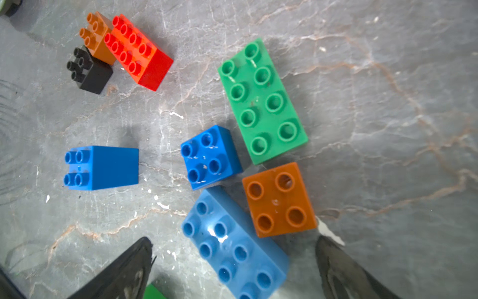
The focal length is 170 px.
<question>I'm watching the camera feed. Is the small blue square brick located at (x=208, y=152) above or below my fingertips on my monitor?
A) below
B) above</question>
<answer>B)</answer>
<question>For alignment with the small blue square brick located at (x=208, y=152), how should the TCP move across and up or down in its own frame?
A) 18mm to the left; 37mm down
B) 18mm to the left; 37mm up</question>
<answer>B)</answer>
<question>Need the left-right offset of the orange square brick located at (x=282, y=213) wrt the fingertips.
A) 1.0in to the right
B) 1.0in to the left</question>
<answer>A)</answer>
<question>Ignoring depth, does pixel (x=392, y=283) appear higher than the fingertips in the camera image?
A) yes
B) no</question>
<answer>B)</answer>
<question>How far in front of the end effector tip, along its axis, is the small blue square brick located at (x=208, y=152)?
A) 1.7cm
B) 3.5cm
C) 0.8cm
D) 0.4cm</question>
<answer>B)</answer>
